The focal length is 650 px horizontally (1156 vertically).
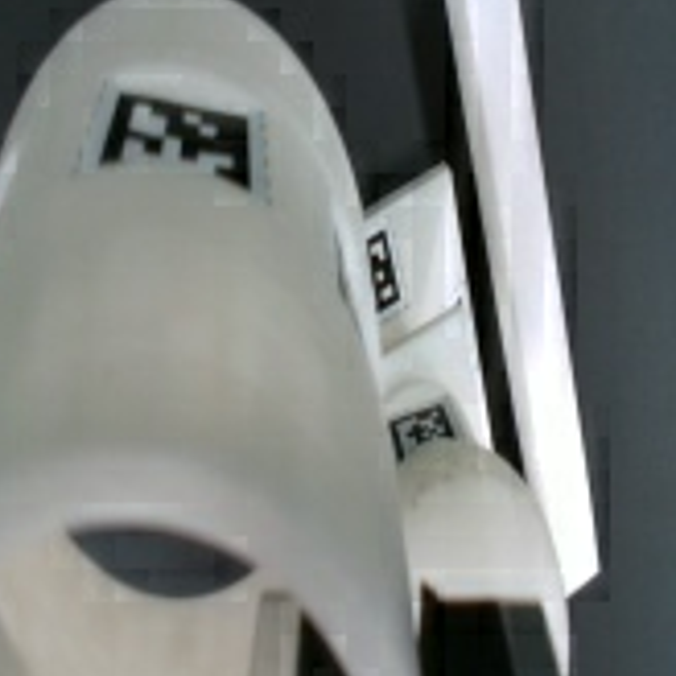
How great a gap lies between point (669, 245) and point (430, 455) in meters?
0.188

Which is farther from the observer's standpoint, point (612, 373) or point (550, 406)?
point (612, 373)

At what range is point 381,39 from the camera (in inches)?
11.02

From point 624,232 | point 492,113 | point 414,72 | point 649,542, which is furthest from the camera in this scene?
point 649,542

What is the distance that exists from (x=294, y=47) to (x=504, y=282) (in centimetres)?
10.7

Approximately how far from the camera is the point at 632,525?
343 mm

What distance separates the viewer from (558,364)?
28.6 centimetres

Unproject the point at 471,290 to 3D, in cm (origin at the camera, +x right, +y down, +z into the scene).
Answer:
(6.4, -1.3, 30.7)

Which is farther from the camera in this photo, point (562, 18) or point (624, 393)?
point (624, 393)

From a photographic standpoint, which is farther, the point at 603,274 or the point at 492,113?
the point at 603,274

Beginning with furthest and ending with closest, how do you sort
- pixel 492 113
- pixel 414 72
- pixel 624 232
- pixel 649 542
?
pixel 649 542 > pixel 624 232 > pixel 414 72 > pixel 492 113

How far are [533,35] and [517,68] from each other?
1.48 inches

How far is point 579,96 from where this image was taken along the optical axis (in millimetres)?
296

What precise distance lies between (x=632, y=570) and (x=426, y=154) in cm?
17.5

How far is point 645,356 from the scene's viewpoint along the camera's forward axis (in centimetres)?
32.6

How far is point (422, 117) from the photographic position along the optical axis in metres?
0.288

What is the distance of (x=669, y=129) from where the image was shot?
305 millimetres

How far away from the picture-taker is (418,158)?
292 mm

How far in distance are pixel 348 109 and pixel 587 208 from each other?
119mm

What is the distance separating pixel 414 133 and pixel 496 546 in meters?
0.143

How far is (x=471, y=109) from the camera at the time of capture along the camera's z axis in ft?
0.898

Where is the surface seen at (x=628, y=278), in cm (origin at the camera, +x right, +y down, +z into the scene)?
(14.3, -1.7, 31.7)

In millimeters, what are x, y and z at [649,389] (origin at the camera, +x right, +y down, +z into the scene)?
(158, 15, 329)
